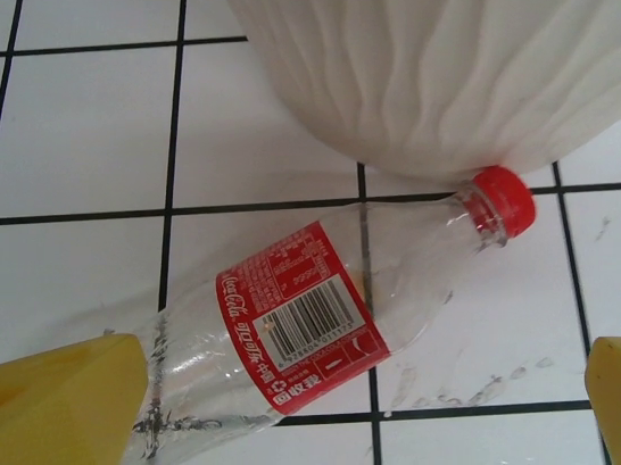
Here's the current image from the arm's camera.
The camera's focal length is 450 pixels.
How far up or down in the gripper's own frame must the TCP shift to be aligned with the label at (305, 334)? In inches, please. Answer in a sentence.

The gripper should go 1.5 inches down.

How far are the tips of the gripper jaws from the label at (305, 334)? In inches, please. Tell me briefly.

Distance from the fingertips to the label at (305, 334): 2.5 inches.

